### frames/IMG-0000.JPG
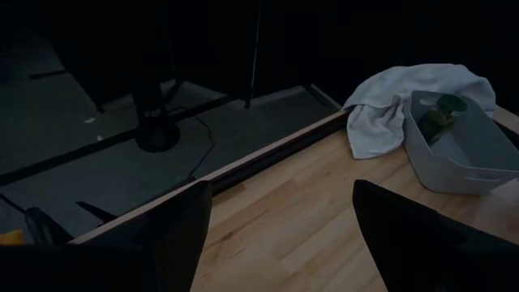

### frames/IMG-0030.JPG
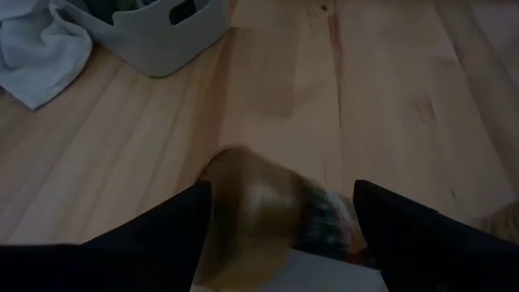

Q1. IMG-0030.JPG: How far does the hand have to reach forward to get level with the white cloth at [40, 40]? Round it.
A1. Around 0.24 metres

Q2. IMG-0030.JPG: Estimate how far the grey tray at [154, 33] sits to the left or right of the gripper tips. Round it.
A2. 0.12 metres to the left

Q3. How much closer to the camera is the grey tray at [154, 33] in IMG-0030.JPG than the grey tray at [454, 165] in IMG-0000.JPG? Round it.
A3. 0.15 metres

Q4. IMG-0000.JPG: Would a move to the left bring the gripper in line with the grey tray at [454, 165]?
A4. Nope

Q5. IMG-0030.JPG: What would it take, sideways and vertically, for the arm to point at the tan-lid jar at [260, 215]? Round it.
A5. 0.01 metres to the left, 0.00 metres down

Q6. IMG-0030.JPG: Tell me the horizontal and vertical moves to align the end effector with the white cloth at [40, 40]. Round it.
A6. 0.28 metres to the left, 0.07 metres up

